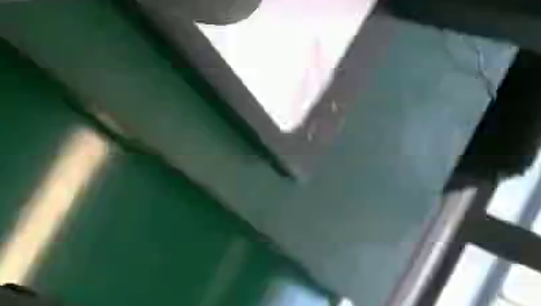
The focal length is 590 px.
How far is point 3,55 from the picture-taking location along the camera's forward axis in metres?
0.348

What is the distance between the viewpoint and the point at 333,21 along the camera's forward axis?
443mm

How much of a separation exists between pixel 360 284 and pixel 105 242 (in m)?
0.381

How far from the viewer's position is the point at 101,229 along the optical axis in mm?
450

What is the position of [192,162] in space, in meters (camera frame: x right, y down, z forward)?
(-0.056, 0.008, 0.424)

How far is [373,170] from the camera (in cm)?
64.8

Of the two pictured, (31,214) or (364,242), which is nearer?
(31,214)

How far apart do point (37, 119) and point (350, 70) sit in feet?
0.830

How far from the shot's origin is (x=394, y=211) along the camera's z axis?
0.733 meters

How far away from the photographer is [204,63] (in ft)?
1.175

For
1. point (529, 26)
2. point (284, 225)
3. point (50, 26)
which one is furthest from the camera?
point (284, 225)

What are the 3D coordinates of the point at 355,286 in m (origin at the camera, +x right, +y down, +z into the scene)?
(0.106, 0.168, 0.727)

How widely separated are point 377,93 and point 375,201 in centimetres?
14.7

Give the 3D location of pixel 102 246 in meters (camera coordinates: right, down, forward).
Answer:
(-0.132, 0.074, 0.459)

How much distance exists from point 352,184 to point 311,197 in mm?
70

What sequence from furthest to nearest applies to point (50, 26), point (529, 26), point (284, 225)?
point (284, 225)
point (529, 26)
point (50, 26)

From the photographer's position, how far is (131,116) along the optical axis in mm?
368

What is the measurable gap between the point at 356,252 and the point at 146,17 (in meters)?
0.446

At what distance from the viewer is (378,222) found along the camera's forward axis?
2.334 ft

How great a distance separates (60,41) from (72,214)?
154 millimetres

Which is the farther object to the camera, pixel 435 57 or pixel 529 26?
pixel 435 57

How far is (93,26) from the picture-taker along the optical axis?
32.6 centimetres

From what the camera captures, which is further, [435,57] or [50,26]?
[435,57]
